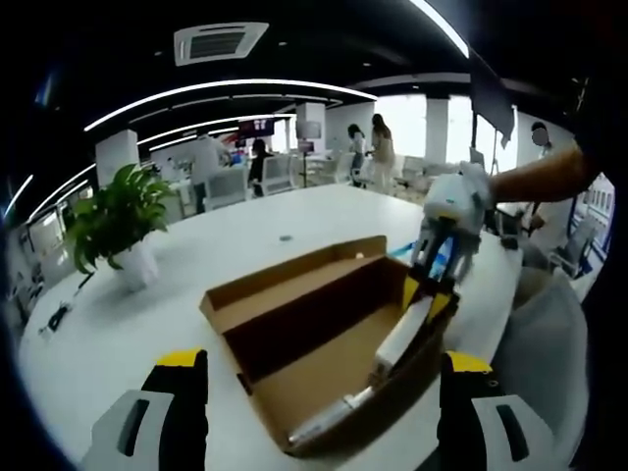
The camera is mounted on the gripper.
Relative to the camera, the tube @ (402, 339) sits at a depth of 23 centimetres.
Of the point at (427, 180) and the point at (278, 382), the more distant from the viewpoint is the point at (427, 180).
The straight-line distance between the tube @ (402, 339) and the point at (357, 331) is 10 centimetres.
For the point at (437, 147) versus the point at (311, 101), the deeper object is the point at (311, 101).
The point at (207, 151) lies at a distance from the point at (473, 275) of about 277 centimetres.
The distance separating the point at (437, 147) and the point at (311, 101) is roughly 358 centimetres.
